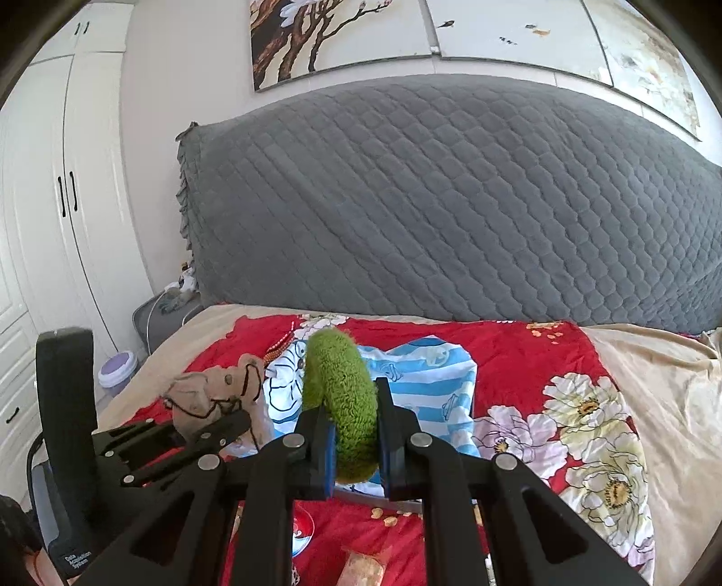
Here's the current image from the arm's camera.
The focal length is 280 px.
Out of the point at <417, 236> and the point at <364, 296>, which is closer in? The point at <417, 236>
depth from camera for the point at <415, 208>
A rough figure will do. Around 56cm
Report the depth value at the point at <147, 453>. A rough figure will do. Around 13cm
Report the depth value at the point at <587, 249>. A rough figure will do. Around 46cm
